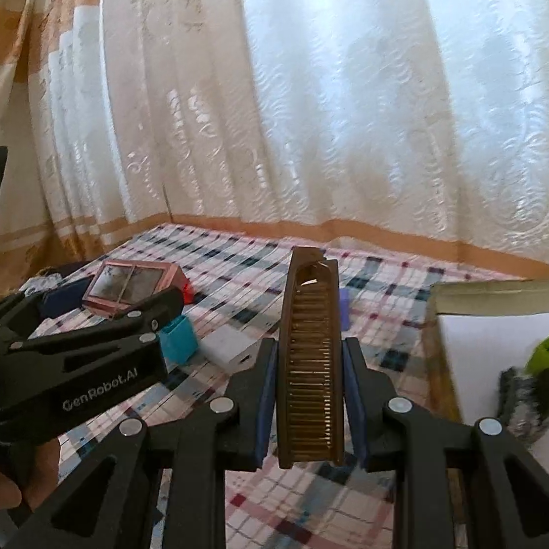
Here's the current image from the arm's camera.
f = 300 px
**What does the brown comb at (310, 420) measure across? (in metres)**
0.023

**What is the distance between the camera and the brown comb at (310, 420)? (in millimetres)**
95

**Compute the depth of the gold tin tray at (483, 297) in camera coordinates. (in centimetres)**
25.9

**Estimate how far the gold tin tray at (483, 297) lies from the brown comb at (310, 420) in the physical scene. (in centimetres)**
23.7

